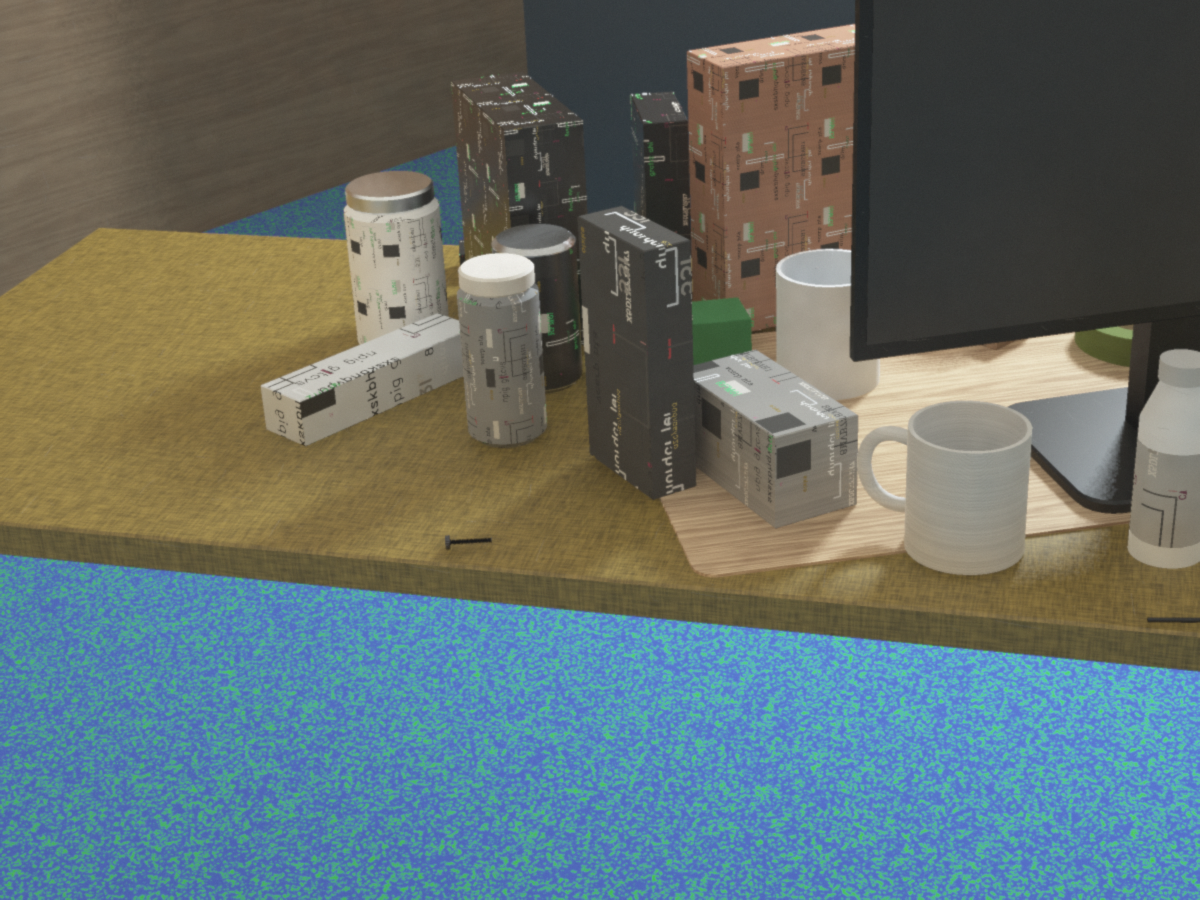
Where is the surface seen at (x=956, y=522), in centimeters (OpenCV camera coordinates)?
(22.6, 4.6, 118.6)

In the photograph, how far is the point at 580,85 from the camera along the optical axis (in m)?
2.97

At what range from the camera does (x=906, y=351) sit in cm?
126.5

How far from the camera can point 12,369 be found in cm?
157.9

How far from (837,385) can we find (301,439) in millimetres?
413

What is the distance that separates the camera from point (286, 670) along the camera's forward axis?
7.465 ft

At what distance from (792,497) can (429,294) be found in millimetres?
424

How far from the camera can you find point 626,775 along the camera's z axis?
80.85 inches

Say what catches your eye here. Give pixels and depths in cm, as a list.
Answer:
- jar [394, 251]: 151.8 cm

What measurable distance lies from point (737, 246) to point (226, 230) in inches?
94.03

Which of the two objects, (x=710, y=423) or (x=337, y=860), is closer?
(x=710, y=423)

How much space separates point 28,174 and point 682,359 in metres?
2.44

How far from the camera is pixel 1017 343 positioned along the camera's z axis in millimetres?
1529

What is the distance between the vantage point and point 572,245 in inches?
57.06

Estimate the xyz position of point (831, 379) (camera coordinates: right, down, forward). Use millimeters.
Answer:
(178, -54, 1439)

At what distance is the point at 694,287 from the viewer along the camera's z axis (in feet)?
5.26

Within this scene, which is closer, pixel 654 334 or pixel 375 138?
pixel 654 334

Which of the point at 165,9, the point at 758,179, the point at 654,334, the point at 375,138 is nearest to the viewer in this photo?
the point at 654,334
